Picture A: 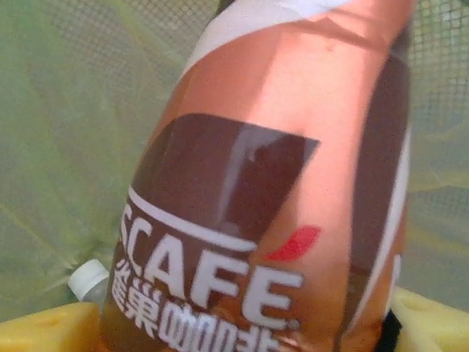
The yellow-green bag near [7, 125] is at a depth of 15.5 cm.
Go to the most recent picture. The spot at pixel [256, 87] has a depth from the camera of 6.4 cm.
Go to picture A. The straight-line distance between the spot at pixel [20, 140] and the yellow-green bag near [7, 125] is 1.4 cm.
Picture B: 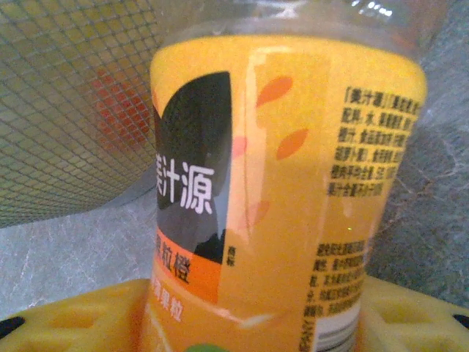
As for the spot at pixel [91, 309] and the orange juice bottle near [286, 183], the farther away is the spot at pixel [91, 309].
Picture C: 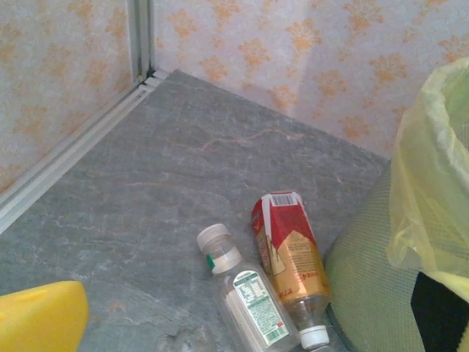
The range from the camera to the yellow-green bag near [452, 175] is 20.1 cm.
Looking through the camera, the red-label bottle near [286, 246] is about 39.3 cm away.
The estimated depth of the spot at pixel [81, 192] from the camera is 46.3 cm.
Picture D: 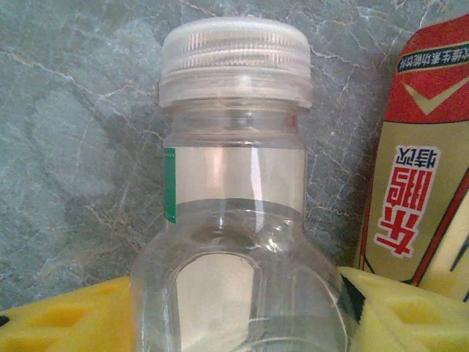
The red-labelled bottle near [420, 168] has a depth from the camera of 9.6 cm.
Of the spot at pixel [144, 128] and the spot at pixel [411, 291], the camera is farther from the spot at pixel [144, 128].
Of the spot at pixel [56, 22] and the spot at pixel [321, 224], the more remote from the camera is the spot at pixel [321, 224].
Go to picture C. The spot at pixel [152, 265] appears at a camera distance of 41.8 cm.
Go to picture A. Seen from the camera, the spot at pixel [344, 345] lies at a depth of 6.8 cm.
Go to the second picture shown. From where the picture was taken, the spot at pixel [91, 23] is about 6.2 cm away.
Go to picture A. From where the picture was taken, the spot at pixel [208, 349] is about 6.4 cm away.
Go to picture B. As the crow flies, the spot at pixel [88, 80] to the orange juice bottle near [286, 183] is 5.4 cm.
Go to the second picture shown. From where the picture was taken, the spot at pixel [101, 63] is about 6.8 cm away.
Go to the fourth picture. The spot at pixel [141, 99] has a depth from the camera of 10.0 cm.
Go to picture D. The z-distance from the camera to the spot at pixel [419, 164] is 9.6 cm.
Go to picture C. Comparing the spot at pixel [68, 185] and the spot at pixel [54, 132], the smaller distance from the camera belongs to the spot at pixel [68, 185].
